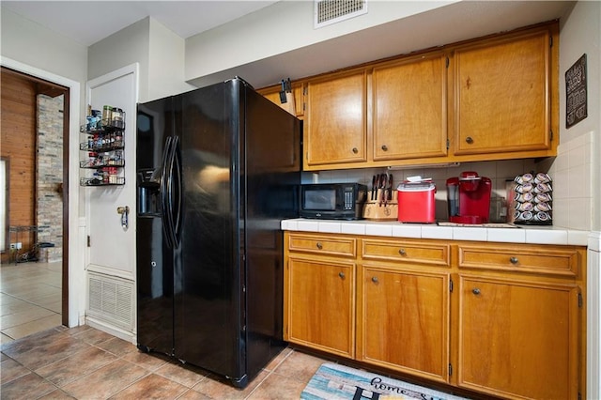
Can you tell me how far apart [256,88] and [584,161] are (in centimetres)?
239

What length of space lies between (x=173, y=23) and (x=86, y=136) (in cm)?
132

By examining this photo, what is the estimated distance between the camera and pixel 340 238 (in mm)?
1823

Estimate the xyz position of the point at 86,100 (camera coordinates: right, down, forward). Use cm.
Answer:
(-203, -94, 247)

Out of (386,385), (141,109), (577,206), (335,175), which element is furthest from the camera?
(335,175)

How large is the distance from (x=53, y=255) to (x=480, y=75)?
24.3ft

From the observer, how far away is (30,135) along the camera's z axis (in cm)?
535

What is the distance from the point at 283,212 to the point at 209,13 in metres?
1.68

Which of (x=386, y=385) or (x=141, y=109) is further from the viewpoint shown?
(x=141, y=109)

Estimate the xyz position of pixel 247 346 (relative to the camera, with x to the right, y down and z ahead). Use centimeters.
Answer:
(-33, 92, 163)

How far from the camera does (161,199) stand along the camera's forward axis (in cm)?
169

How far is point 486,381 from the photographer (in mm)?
1435

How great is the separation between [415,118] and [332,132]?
0.64 metres

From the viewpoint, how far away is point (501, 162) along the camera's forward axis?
6.33ft

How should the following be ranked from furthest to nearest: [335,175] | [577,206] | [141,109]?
[335,175]
[141,109]
[577,206]

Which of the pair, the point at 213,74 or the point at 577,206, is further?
the point at 213,74

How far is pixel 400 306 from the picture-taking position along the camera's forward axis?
5.36 ft

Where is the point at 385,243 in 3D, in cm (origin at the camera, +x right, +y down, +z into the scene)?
(55, 28, 168)

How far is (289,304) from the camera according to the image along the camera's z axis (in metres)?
2.00

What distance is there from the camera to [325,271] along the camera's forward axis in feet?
6.15

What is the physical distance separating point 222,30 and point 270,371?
267cm

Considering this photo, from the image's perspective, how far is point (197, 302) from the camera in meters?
1.69

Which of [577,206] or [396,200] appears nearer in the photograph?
[577,206]
